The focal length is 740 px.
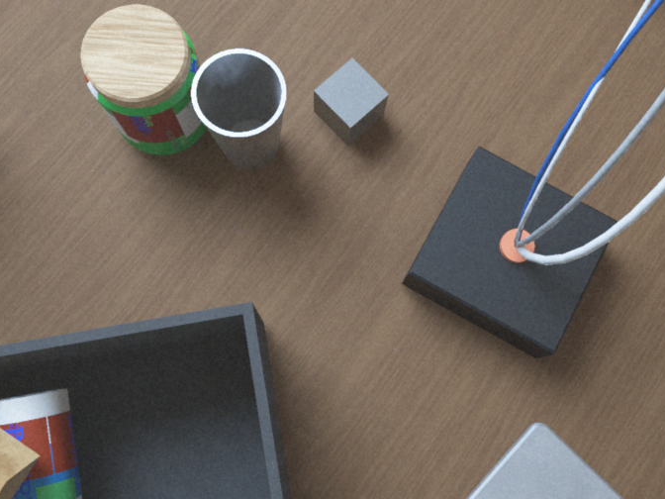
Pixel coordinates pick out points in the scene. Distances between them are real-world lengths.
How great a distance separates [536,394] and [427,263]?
5.66 inches

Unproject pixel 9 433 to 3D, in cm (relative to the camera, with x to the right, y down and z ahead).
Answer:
(-20.8, 11.8, 48.5)

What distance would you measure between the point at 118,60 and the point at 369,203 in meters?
0.22

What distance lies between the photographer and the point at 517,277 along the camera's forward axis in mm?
554

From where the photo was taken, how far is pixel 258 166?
0.61 meters

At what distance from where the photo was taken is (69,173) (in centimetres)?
61.6

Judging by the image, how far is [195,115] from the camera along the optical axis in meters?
0.58

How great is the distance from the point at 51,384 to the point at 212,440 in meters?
0.13

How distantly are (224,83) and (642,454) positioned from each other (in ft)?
1.44

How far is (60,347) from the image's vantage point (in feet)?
1.55

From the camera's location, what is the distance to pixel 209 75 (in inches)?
21.17

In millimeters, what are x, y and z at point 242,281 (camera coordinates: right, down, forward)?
(-72, 26, 601)

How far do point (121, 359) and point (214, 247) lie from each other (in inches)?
4.48

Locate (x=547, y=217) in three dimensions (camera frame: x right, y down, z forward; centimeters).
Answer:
(16.6, -2.5, 56.5)

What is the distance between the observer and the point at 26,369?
55.8cm

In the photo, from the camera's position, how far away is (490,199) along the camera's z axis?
567 mm

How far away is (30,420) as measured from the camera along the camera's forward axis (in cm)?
48.7

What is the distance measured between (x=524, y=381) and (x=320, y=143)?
260 millimetres
